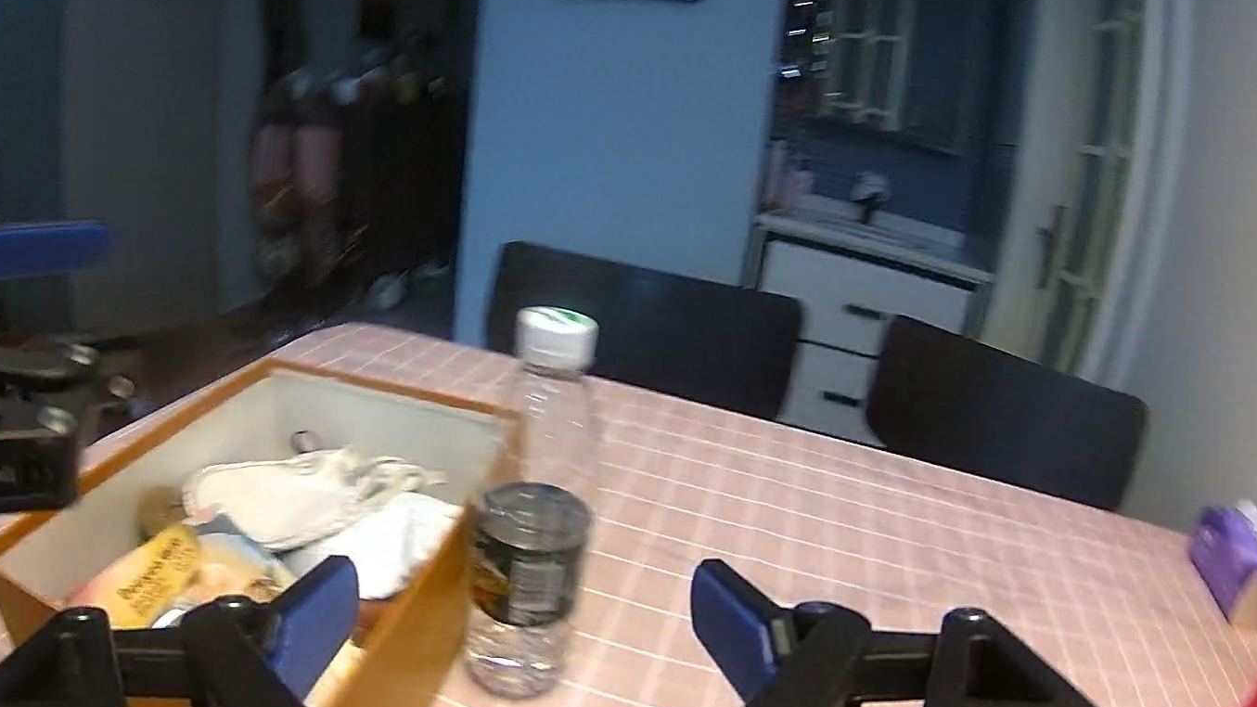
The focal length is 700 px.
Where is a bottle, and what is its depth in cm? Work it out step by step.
Location: (530, 538)
Endpoints: (486, 493), (591, 513)
Size in the image = √((591 - 486)² + (513 - 493)²) = 107 px
Actual size ≈ 5.5 cm
Distance from the camera = focal length · actual size / size in the image = 700 · 5.5 / 107 = 36.0 cm
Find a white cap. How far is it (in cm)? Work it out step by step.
Location: (556, 337)
Endpoints: (517, 333), (595, 342)
Size in the image = √((595 - 517)² + (342 - 333)²) = 79 px
Actual size ≈ 3.7 cm
Distance from the camera = focal length · actual size / size in the image = 700 · 3.7 / 79 = 32.8 cm
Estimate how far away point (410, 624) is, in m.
0.319
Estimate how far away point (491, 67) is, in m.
2.074
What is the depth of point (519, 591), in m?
0.361
